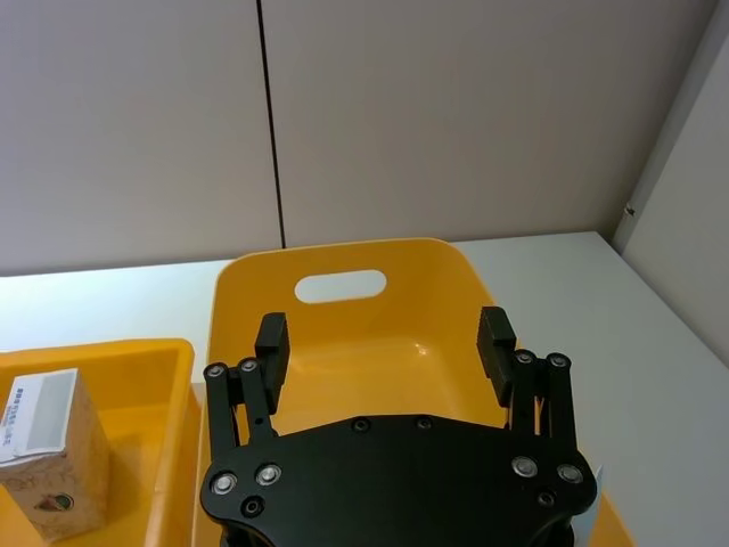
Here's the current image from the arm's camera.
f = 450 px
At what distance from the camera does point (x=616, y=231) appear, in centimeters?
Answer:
Close to 52.9 cm.
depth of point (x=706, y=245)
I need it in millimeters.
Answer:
About 399 mm.
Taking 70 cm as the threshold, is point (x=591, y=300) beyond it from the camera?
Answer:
No
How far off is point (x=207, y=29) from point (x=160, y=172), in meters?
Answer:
Roughly 0.141 m.
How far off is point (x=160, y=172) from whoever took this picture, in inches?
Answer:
Its depth is about 16.7 in.
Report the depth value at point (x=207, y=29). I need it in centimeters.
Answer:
Estimated at 35.3 cm.
